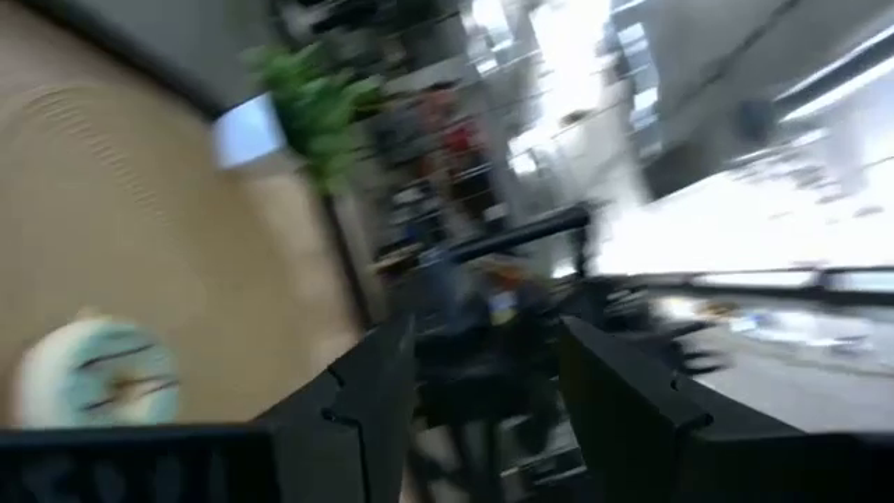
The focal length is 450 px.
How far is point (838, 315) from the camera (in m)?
2.651
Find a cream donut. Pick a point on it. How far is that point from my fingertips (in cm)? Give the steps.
Where the fingertips would meet: pixel (493, 334), depth ≈ 11.0 cm
Cream donut: pixel (98, 377), depth ≈ 22.5 cm
Forward = object depth - fingertip depth = 22.5 - 11.0 = 11.5 cm
Right of the fingertips ≈ -18.7 cm
Down from the fingertips ≈ 4.3 cm
Total distance = √(forward² + right² + down²) = √(11.5² + (-18.7)² + 4.3²) = 22.4 cm
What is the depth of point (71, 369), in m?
0.214
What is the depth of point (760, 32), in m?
3.034
